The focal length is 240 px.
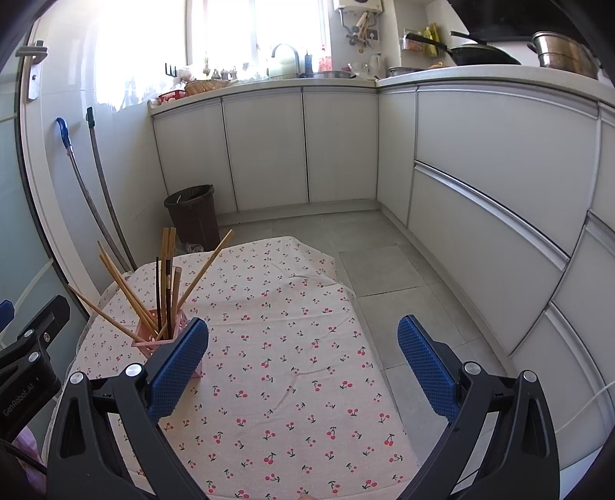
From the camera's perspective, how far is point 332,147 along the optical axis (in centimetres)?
115.1

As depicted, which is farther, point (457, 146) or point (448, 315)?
point (448, 315)

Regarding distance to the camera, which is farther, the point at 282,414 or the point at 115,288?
the point at 115,288

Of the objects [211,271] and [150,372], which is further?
[211,271]

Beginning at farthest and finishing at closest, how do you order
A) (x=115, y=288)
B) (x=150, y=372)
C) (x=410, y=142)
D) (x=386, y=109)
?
(x=386, y=109), (x=410, y=142), (x=115, y=288), (x=150, y=372)

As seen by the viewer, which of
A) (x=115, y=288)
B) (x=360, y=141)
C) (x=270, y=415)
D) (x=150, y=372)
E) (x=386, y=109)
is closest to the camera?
(x=150, y=372)

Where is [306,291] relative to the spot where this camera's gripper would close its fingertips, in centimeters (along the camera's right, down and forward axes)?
(0.6, 3.9, 34.6)

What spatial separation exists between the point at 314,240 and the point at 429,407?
891 millimetres

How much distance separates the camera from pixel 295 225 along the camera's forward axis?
1.292m

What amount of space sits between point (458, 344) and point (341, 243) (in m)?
0.705

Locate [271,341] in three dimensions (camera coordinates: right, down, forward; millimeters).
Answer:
(-53, 146, 376)

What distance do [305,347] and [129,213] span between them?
91.9 cm

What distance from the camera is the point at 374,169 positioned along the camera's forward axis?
4.063 ft

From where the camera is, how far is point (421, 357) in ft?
0.266

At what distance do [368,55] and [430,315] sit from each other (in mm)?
1754

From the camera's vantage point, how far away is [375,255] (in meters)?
1.019

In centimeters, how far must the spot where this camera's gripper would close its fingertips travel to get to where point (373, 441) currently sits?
23.6

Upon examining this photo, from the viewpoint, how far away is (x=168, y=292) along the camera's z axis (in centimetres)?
28.3

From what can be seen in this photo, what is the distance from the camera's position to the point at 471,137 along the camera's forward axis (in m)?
0.493

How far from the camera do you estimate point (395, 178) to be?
1.050 metres

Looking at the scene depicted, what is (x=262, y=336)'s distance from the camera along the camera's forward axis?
1.261 feet

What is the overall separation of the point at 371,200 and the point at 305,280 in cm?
101.2

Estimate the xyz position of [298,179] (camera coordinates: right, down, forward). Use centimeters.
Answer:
(-2.5, -40.2, 123.4)

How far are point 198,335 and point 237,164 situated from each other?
1.204 m

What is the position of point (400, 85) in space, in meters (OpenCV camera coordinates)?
(0.421, -0.729, 0.770)

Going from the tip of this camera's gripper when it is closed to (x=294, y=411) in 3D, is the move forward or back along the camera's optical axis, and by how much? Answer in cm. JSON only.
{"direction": "forward", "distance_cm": 14.1}

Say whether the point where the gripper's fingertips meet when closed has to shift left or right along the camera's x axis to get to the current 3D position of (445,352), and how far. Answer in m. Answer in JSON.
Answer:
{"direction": "right", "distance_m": 0.053}
